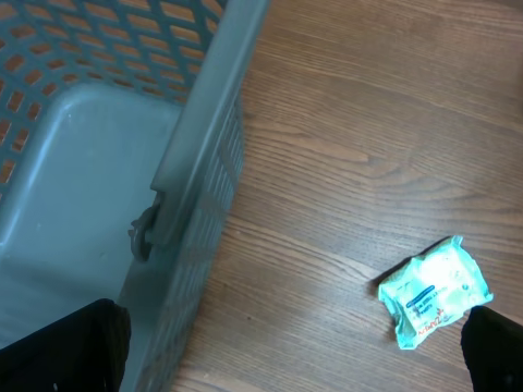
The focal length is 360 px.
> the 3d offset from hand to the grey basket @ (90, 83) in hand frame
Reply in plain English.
228 mm left, 14 mm up and 342 mm forward in the gripper frame.
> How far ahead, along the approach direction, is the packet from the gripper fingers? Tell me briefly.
About 218 mm.
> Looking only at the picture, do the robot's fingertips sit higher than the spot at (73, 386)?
Yes.
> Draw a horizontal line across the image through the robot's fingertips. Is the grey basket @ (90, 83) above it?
Yes.
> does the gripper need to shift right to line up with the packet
Yes
